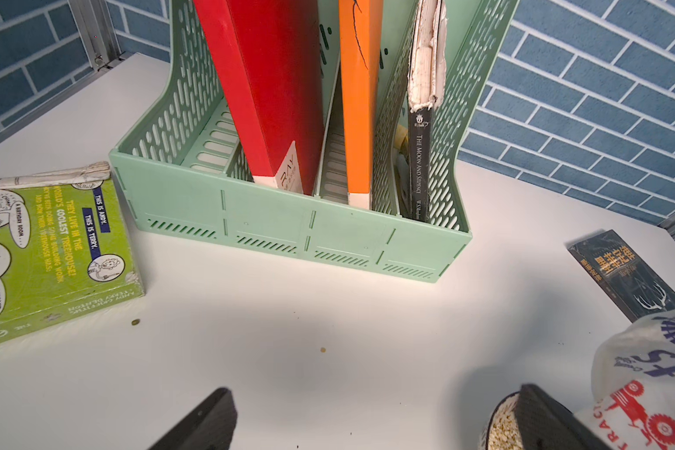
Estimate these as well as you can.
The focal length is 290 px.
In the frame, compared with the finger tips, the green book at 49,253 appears higher.
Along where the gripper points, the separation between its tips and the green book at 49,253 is 13.3cm.
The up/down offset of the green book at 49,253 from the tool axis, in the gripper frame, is 3.4cm down.
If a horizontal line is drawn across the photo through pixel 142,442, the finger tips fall above it.
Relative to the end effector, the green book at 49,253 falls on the left.
